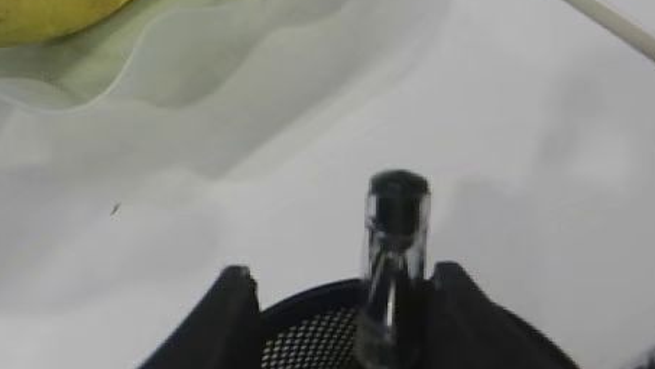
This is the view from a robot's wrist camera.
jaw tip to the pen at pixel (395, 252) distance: 2.0 cm
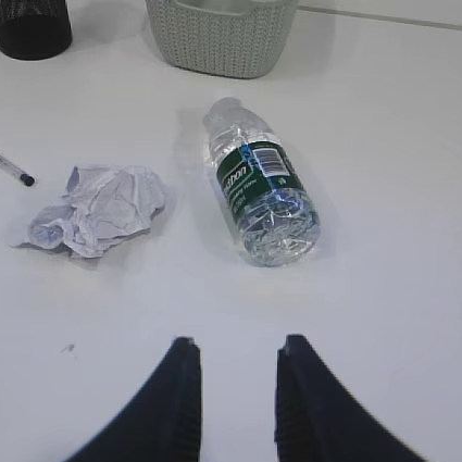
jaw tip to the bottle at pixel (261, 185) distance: 28.2 cm
